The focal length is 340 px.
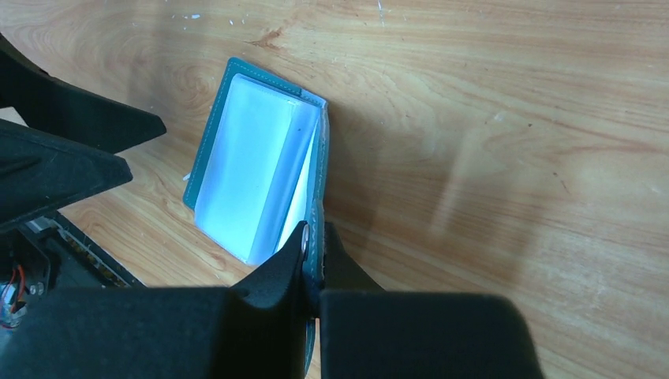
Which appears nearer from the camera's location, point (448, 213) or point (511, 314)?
point (511, 314)

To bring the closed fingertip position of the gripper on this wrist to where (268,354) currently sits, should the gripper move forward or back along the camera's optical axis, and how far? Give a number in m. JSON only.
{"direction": "back", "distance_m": 0.094}

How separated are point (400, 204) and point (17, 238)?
44.4cm

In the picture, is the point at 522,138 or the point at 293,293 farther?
the point at 522,138

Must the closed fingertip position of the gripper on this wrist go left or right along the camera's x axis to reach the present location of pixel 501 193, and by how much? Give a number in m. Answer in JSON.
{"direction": "right", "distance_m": 0.077}

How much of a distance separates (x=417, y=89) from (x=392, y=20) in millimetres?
38

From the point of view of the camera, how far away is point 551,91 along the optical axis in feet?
0.431

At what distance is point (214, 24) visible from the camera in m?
0.229

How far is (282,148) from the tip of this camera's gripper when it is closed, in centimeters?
4.9

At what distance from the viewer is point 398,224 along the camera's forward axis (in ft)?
0.536

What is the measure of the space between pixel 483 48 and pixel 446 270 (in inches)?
3.85

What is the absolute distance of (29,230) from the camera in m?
0.383

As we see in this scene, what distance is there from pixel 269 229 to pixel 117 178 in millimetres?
78

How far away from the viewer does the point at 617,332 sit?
12.1 centimetres

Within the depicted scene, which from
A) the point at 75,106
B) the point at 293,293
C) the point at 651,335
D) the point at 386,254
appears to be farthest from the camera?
the point at 75,106

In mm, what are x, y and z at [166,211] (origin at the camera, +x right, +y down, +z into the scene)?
(-126, 18, 258)

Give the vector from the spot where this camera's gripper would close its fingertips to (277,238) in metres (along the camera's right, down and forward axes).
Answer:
(-0.023, 0.008, 0.034)

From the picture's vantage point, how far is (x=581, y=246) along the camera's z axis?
12.7 cm

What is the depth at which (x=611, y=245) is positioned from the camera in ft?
0.400

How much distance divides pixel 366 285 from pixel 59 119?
0.254 m

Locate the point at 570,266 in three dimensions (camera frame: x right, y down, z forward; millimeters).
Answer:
(92, 30, 128)

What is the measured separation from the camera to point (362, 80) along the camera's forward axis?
173 mm

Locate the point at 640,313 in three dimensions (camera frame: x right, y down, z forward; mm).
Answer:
(109, 44, 118)

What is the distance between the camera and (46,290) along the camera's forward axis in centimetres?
34.8

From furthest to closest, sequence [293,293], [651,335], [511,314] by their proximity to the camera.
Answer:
[651,335]
[293,293]
[511,314]

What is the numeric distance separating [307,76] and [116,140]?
0.509 ft

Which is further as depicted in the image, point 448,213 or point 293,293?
point 448,213
